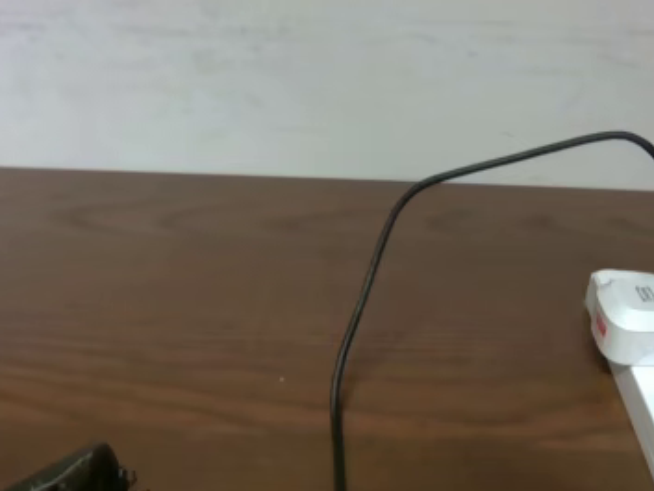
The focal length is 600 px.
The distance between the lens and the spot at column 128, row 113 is 63.9 cm.
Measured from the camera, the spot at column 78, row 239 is 54.4 cm away.
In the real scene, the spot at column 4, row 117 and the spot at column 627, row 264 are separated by 61.8 cm, point to point.
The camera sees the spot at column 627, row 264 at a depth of 44.5 cm.
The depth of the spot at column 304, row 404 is 34.2 cm.
